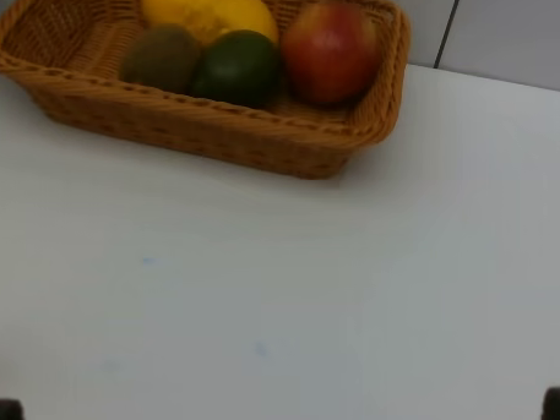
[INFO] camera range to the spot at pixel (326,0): 23.6 inches
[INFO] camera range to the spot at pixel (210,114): 19.8 inches
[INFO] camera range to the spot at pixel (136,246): 19.6 inches
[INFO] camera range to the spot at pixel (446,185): 22.8 inches
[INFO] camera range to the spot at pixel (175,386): 16.7 inches
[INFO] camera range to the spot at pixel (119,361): 17.0 inches
